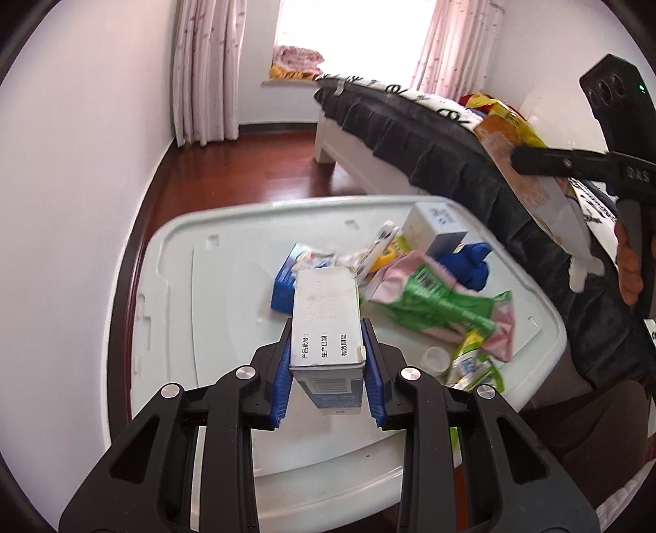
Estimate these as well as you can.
Depth ordering question: the dark cover near (431,135) in front of the white box near (435,223) relative to the camera? Yes or no?
no

Which sits in front relative to the camera, the blue carton near (287,283) or the white lid-like table near (213,287)?
The closer one is the blue carton.

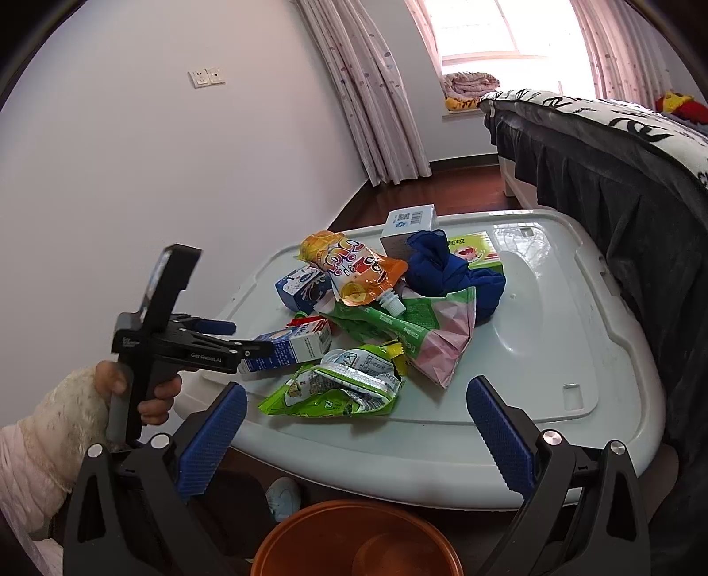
Depth ordering question: point (161,352) in front of point (546,252) relative to the camera? Yes or no?
yes

Which sits in front relative to the camera, point (312,117) or point (329,465)?
The closer one is point (329,465).

